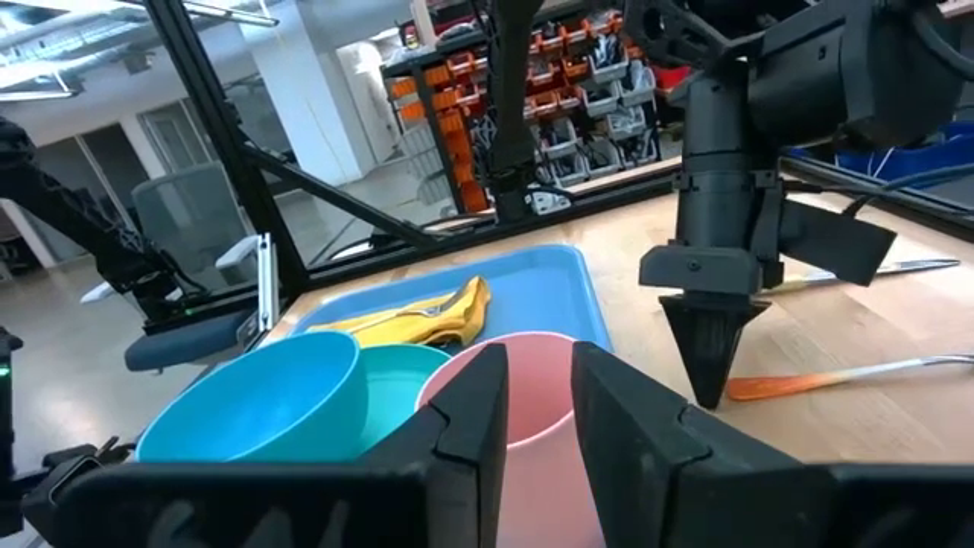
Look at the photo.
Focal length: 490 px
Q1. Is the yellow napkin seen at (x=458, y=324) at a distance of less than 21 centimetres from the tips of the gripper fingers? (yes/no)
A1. no

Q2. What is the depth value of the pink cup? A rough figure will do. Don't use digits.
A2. nineteen centimetres

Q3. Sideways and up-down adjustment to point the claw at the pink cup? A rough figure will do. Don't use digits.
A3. right one centimetre, down ten centimetres

